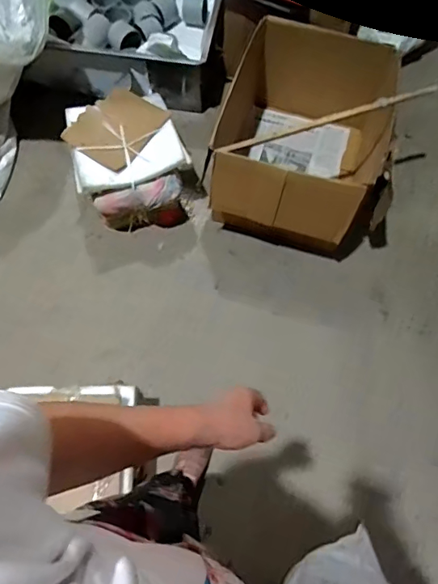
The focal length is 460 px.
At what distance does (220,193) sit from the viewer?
55.63 inches

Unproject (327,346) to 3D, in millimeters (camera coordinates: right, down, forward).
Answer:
(322, 161, 1368)

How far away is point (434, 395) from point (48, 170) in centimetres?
146.4

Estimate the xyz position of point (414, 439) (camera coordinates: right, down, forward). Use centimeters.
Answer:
(54.9, 41.3, 129.4)

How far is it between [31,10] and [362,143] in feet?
3.787

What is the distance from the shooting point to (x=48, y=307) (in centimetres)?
143.6

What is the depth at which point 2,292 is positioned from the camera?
144.8 centimetres

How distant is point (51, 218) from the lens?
158.1 cm

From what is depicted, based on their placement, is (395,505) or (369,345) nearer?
(395,505)

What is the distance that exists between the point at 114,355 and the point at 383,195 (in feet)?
3.021

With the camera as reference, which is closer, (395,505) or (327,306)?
(395,505)

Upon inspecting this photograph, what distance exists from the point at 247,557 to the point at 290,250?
2.849 feet

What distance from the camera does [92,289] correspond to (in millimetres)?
1478

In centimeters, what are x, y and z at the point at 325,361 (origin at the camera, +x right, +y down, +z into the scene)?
(31.3, 20.3, 135.9)

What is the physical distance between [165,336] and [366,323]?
2.005 ft

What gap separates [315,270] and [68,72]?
1131 millimetres

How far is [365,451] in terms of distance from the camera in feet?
4.226

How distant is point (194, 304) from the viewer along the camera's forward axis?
4.714 feet

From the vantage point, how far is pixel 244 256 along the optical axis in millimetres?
1489

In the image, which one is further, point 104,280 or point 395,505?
point 104,280

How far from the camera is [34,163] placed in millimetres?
1651
